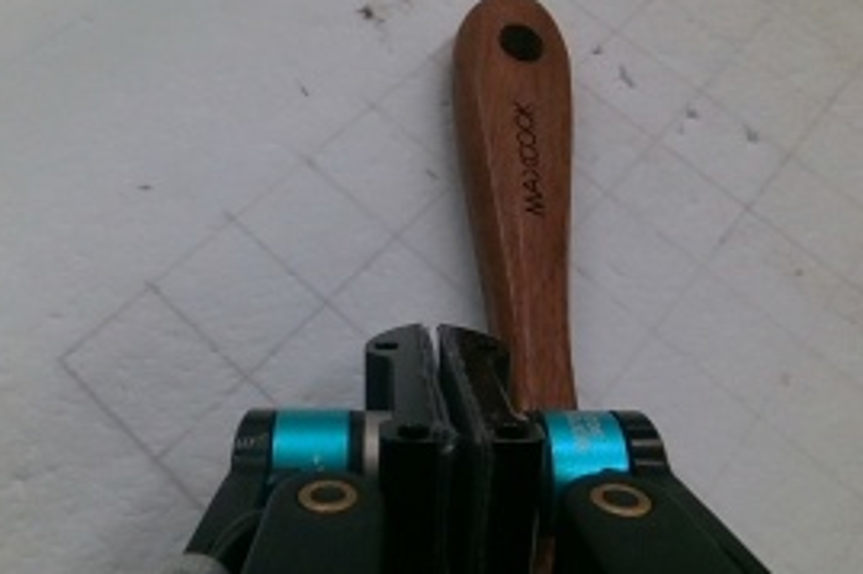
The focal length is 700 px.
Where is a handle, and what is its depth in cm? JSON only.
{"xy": [511, 65], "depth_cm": 12.4}
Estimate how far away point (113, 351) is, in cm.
11.7
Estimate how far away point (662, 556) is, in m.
0.062
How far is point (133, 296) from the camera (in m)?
0.121
